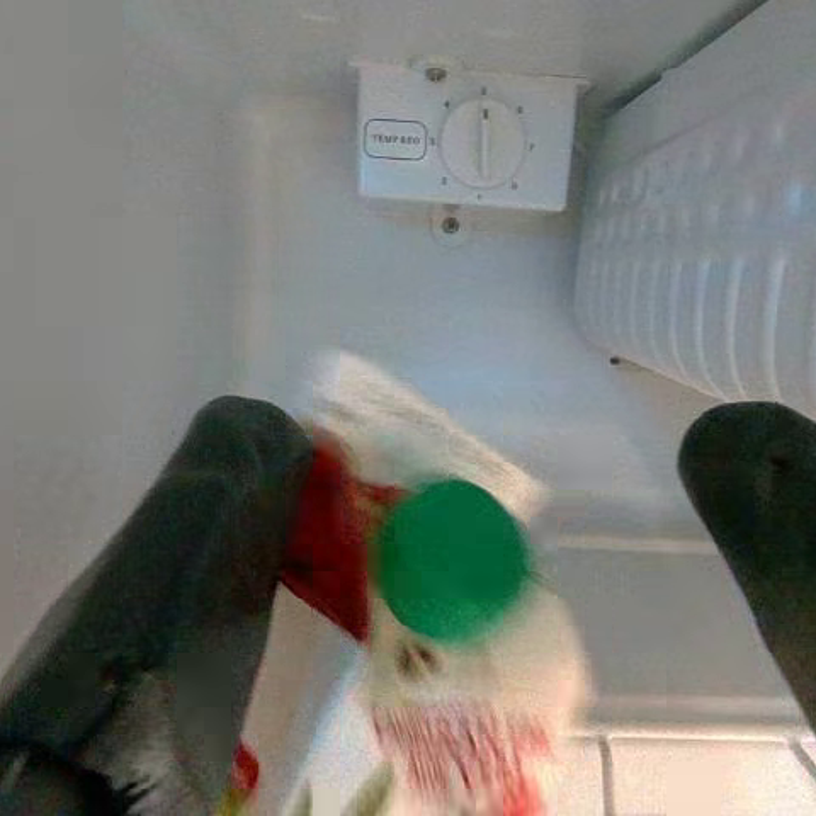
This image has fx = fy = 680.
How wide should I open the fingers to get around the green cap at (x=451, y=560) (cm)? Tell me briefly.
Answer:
For the green cap at (x=451, y=560), the width is 2.2 centimetres.
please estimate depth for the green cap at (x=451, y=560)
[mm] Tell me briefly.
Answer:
Seen from the camera, the green cap at (x=451, y=560) lies at a depth of 98 millimetres.
